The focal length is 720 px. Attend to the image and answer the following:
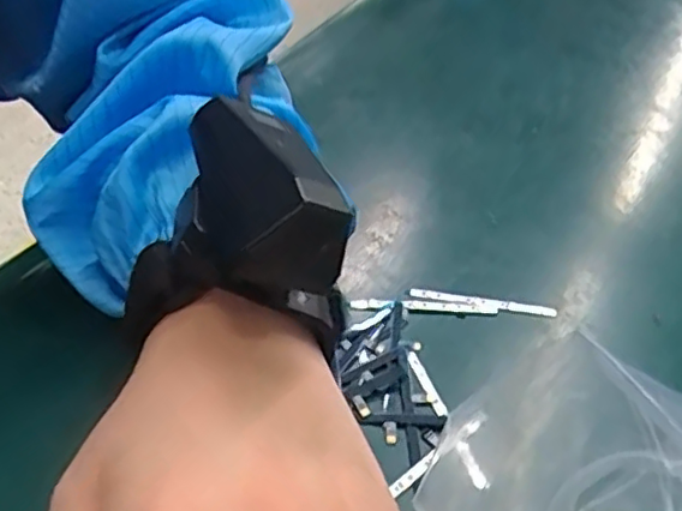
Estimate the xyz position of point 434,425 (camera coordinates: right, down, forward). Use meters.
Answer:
(0.033, 0.060, 0.255)

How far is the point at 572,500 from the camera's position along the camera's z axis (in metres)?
0.229

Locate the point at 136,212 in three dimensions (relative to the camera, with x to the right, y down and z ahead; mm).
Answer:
(-71, -15, 250)

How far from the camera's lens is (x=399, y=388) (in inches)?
10.47

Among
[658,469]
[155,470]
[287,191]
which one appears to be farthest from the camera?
[658,469]

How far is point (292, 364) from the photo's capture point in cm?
21.7

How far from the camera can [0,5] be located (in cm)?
29.5

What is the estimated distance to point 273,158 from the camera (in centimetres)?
20.0

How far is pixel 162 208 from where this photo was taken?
0.832 feet

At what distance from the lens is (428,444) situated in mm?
248

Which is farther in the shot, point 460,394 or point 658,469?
point 460,394

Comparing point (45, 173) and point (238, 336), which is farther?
point (45, 173)

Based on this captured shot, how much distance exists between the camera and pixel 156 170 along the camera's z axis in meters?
0.254

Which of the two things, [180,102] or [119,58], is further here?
[119,58]

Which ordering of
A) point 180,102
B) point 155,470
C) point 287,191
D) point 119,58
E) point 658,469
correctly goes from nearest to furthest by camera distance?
1. point 155,470
2. point 287,191
3. point 658,469
4. point 180,102
5. point 119,58

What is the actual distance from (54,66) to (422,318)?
0.615ft

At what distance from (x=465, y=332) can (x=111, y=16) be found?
0.630ft

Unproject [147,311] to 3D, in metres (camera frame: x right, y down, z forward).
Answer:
(-0.063, 0.018, 0.234)

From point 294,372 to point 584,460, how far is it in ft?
0.308

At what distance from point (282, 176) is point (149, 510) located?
89 millimetres

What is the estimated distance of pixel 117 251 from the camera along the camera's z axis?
25.9cm

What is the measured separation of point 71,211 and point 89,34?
0.080m

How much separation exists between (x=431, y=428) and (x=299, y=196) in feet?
0.355
